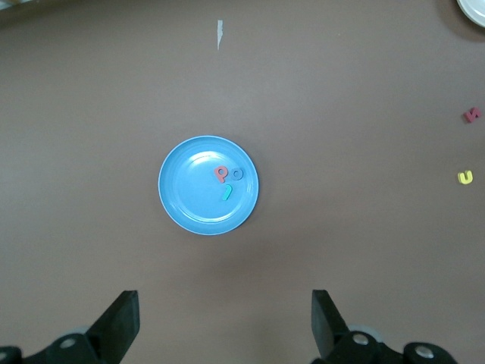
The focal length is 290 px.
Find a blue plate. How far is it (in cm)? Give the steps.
Position in the image: (190, 190)
Edges: (158, 185), (258, 185)
Size in pixels = 258 - 158 = 100 px
Actual size: about 19.8 cm
Depth = focal length * actual size / size in pixels = 290 * 19.8 / 100 = 57.4 cm
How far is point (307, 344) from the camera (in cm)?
63.7
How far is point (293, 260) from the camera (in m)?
0.615
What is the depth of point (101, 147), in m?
0.596
